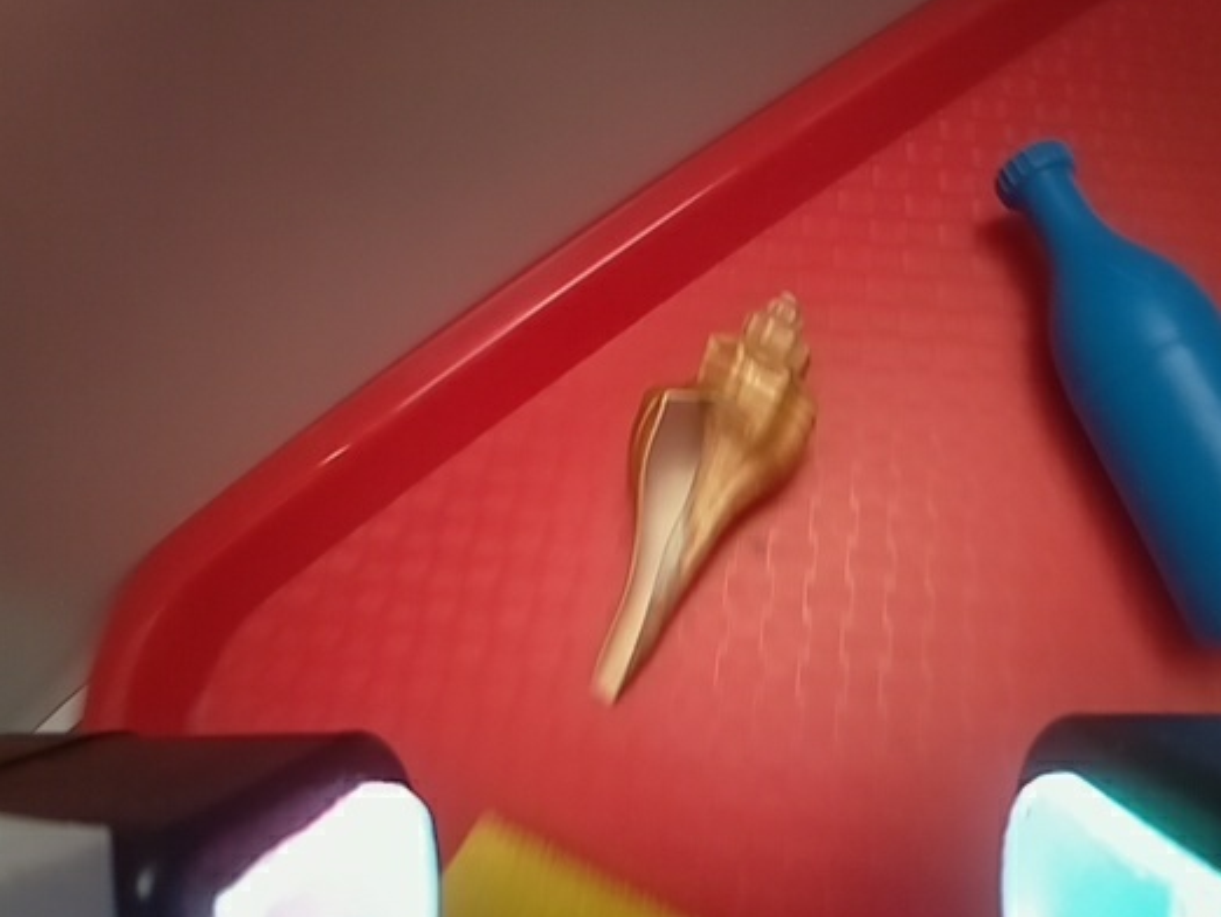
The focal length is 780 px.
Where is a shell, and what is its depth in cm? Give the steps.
Pixel: (716, 464)
Edges: (630, 447), (732, 525)
Size in pixels = sqrt((732 - 630)**2 + (525 - 447)**2) = 128 px
Physical size ~ 2.6 cm
Distance from the camera = focal length * physical size / size in pixels = 780 * 2.6 / 128 = 15.8 cm
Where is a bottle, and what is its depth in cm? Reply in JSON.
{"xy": [1194, 429], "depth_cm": 13.8}
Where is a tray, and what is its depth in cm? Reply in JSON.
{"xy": [971, 665], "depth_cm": 15.9}
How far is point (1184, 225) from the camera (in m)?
0.183
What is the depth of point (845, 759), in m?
0.156
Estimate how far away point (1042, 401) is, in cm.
17.2
